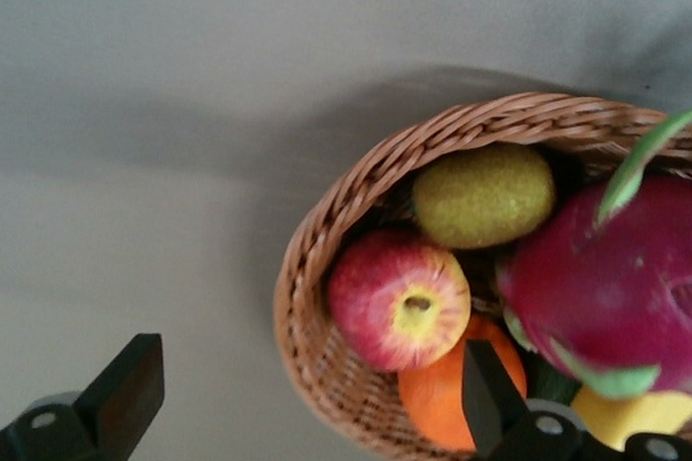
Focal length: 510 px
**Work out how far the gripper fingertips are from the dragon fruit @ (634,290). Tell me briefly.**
12.8 cm.

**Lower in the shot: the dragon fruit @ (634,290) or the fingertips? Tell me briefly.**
The fingertips are lower in the shot.

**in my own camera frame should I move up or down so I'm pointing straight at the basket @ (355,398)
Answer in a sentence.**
Nudge it down.

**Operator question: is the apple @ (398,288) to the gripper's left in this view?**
No

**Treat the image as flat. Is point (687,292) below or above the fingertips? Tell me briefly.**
Point (687,292) appears above the fingertips in the image.

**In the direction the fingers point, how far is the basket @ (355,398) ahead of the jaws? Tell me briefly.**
12.8 cm or so.

